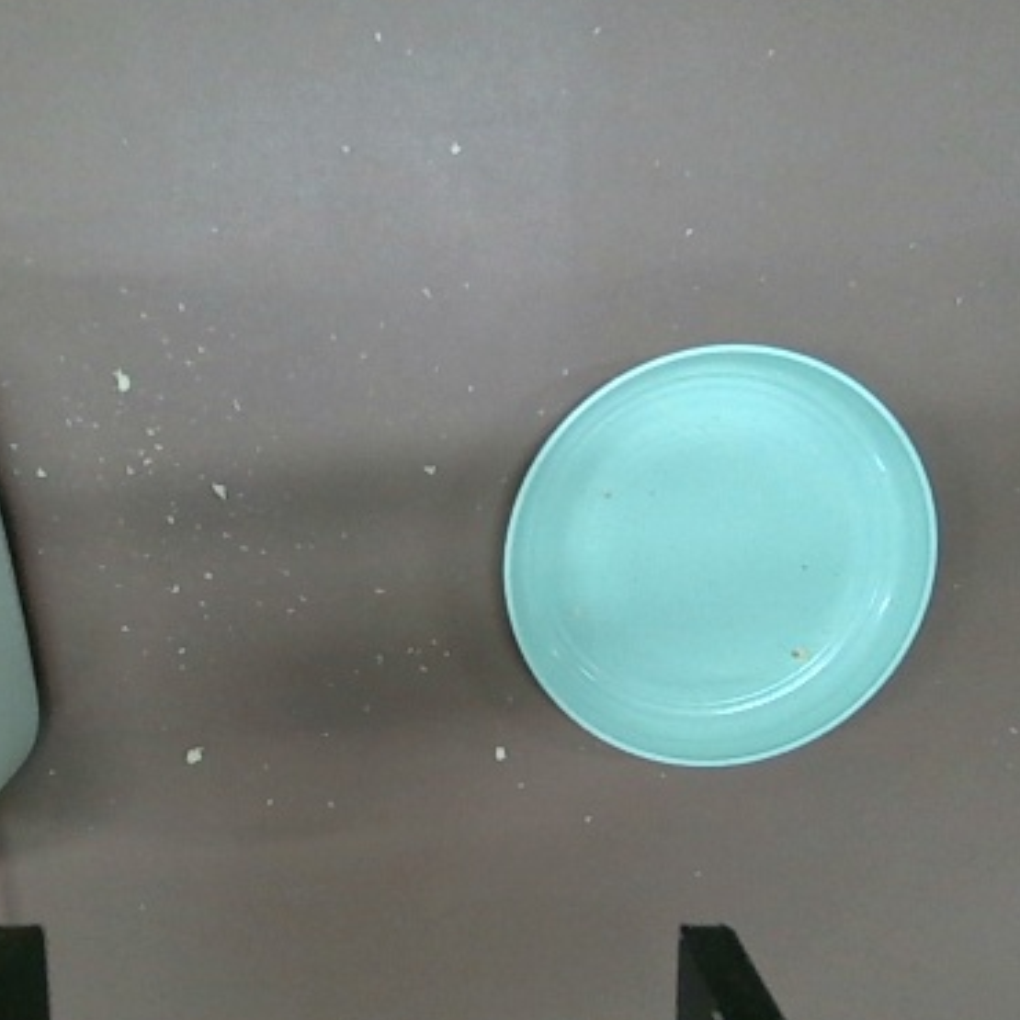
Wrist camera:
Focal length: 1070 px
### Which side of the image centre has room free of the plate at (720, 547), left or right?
Left

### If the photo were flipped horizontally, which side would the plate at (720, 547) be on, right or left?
Left

